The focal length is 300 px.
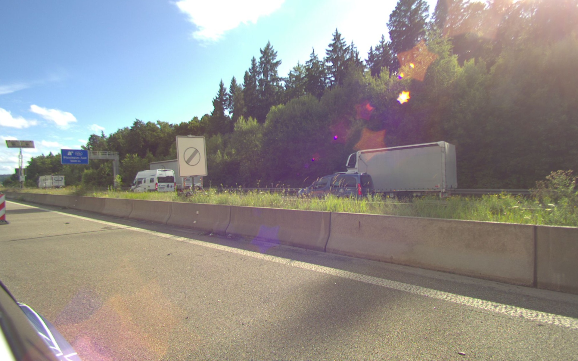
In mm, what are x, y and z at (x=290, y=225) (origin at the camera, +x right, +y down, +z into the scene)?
(145, 1098, 7324)

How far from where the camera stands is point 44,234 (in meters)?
9.48

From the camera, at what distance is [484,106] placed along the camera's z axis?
72.1ft

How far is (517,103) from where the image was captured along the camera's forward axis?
2043cm

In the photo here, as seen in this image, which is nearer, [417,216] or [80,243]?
[417,216]

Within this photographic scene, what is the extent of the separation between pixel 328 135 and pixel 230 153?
60.9 ft

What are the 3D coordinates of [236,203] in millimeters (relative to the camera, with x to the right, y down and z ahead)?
(-1421, 681, 8920)

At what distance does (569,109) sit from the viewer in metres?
18.7

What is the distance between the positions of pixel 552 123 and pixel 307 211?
2046cm

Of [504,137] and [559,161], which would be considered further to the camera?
[504,137]

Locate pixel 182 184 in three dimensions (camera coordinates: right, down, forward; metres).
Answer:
(-9.42, 0.49, 27.65)

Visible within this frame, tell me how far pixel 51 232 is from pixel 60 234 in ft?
2.92

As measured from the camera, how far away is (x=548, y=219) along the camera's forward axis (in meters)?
4.46

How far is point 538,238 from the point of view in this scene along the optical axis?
4293 millimetres

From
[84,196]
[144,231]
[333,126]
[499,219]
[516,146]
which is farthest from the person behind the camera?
[333,126]

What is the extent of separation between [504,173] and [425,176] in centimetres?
1238

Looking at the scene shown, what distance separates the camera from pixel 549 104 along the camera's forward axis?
19461 mm

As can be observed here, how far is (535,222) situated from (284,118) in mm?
30650

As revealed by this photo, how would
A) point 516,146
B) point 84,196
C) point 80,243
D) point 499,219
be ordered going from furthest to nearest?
point 516,146
point 84,196
point 80,243
point 499,219

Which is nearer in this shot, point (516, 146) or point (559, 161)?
point (559, 161)

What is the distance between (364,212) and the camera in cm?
663

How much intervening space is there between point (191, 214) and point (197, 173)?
97.6 inches

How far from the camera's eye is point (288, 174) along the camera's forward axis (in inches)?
1473
